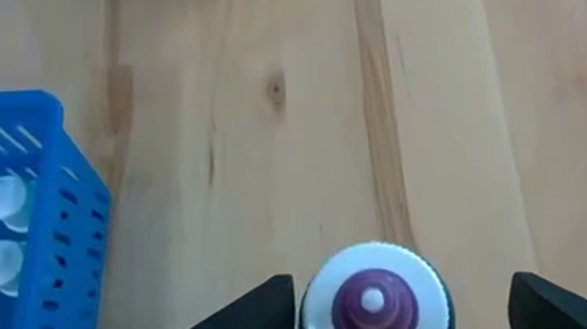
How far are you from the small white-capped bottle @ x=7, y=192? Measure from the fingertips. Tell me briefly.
Estimated at 5.2 inches.
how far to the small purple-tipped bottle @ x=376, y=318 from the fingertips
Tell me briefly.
About 0.8 inches.
